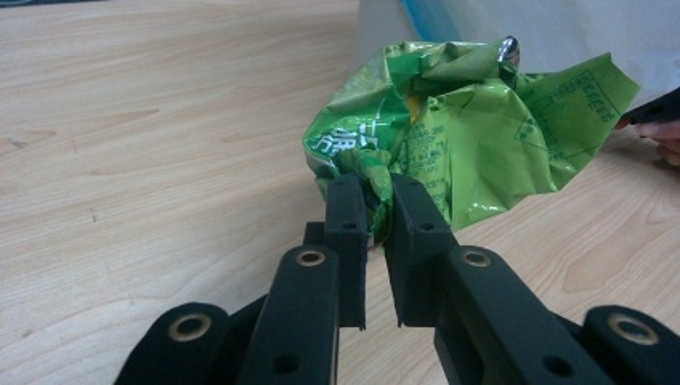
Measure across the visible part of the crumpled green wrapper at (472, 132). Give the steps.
Physical span ≈ 6.7 cm
Edges: (463, 42), (482, 219)
Apparent span = √((482 − 463)² + (219 − 42)²) = 178 px
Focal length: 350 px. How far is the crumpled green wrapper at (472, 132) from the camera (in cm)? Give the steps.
Depth = focal length × physical span ÷ apparent span = 350 × 6.7 ÷ 178 = 13.2 cm
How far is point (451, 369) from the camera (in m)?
0.071
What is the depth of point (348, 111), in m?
0.114
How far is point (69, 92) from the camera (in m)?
0.284
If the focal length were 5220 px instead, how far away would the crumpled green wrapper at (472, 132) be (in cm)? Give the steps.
Depth = focal length × physical span ÷ apparent span = 5220 × 6.7 ÷ 178 = 196.5 cm
